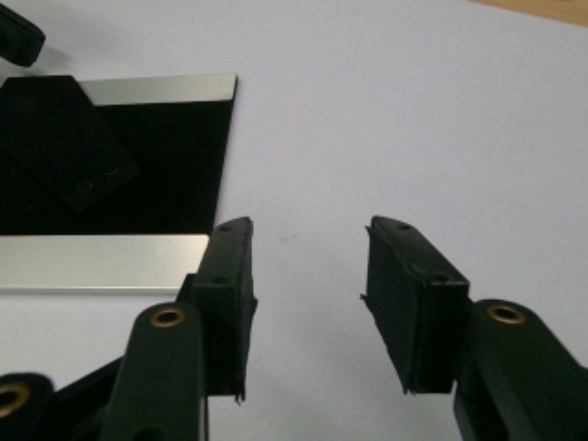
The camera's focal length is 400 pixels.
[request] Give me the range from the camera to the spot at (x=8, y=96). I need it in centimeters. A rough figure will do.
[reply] 26
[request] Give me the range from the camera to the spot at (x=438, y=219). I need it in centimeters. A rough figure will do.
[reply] 20
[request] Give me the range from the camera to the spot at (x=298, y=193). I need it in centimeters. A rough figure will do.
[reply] 21
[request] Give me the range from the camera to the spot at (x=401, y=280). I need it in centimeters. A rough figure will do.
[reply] 8
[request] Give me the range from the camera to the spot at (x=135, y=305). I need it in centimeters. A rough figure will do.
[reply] 18
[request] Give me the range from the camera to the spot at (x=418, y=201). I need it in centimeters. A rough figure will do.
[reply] 20
